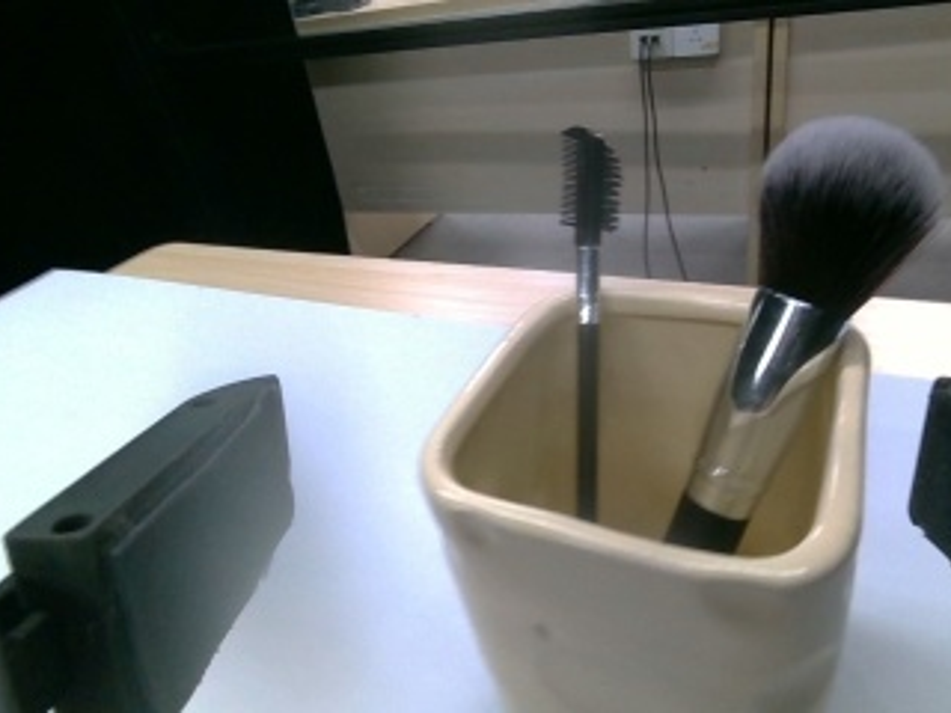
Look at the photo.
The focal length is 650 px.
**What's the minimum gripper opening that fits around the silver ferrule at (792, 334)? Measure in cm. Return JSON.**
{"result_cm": 1.7}

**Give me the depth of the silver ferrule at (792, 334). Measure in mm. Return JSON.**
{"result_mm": 135}

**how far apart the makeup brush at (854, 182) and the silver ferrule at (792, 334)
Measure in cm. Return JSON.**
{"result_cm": 3.2}

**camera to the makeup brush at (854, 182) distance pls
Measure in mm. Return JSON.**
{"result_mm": 123}

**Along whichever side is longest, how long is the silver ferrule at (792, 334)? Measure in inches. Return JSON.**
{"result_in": 2.0}

